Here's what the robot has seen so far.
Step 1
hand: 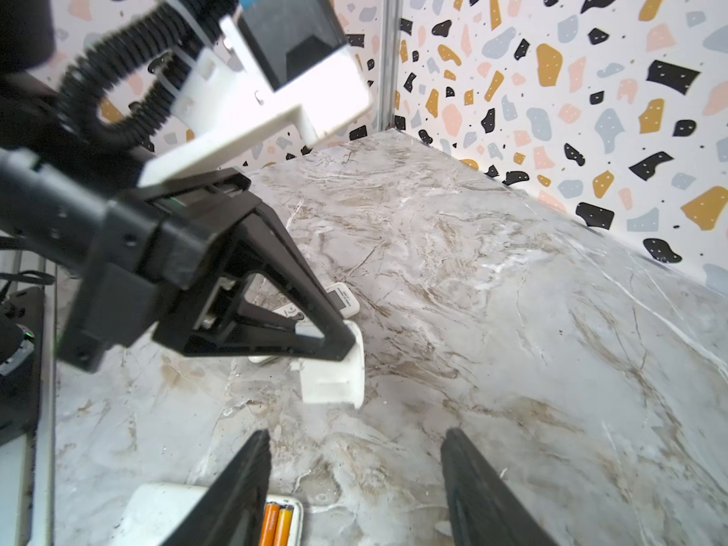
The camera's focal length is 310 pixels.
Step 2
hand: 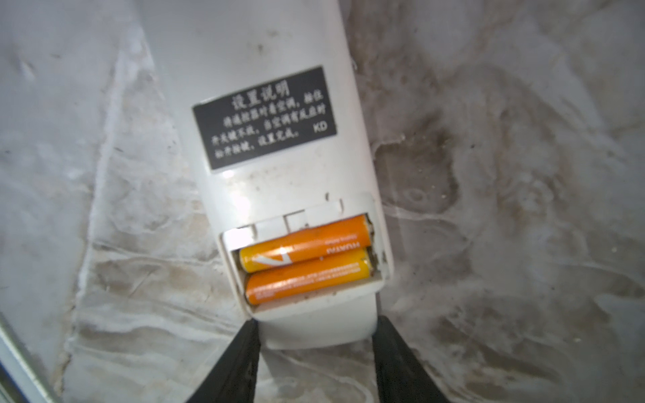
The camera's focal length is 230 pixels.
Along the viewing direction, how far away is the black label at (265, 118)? Around 62 mm.
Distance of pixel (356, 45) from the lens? About 76 mm.
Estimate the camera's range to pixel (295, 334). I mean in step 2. 84 mm.
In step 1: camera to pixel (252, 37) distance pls 99 mm from the camera.
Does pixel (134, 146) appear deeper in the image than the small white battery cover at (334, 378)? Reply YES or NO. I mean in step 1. NO
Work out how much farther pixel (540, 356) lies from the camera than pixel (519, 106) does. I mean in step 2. Roughly 21 mm.
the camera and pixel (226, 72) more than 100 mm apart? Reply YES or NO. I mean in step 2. NO
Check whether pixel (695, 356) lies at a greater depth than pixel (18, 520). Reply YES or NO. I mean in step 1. YES
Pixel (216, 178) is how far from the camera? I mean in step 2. It's roughly 65 mm from the lens.
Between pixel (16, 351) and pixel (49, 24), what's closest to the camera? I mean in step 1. Pixel (49, 24), I think.
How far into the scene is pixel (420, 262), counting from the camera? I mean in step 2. Around 92 mm.
